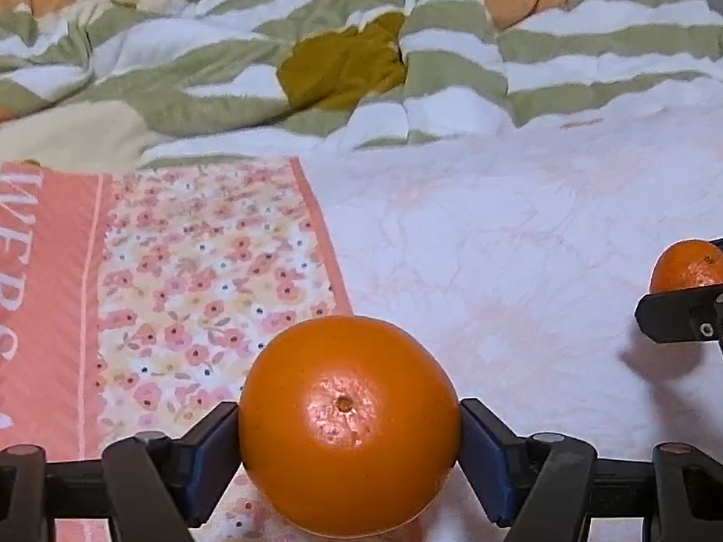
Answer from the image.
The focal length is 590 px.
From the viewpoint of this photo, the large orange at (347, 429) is 12.6 cm away.
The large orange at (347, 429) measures 5.3 cm across.
